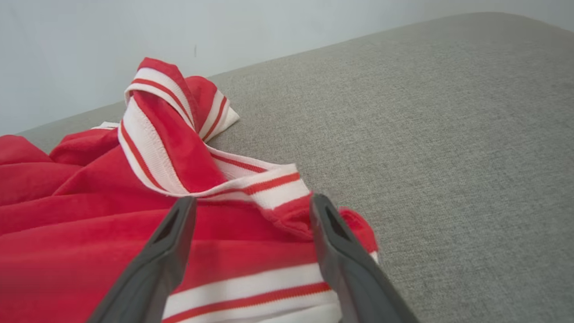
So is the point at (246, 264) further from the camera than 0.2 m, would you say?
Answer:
no
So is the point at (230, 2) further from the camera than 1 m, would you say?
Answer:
no
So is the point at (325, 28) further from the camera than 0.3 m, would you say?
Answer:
yes
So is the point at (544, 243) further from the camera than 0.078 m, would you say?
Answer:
yes
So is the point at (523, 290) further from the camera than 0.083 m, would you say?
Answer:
yes
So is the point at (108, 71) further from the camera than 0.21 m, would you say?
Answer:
yes
